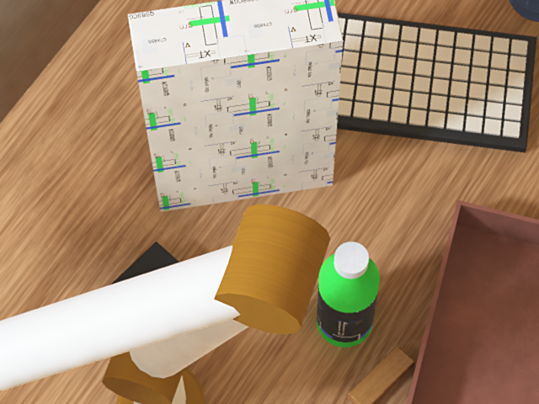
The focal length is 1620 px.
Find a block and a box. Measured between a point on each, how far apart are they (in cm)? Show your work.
Block: at (381, 378), depth: about 153.3 cm
Box: at (238, 98), depth: about 142.3 cm
Difference in the image plane: about 29.1 cm
Depth difference = 153.3 - 142.3 = 11.0 cm
Distance = sqrt(difference in the image plane^2 + depth difference^2) = sqrt(29.1^2 + 11.0^2) = 31.1 cm
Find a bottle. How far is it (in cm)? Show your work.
Location: (347, 295)
Edge pixels: (318, 291), (377, 297)
Size in the image = sqrt((377 - 318)^2 + (297 - 291)^2) = 59 px
Physical size: about 5.3 cm
Distance = focal length * physical size / size in the image = 1620 * 5.3 / 59 = 145.5 cm
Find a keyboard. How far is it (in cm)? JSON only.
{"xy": [435, 82], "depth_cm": 165.7}
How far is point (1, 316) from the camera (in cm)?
157.6
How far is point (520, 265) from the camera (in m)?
1.591
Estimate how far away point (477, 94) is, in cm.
165.2
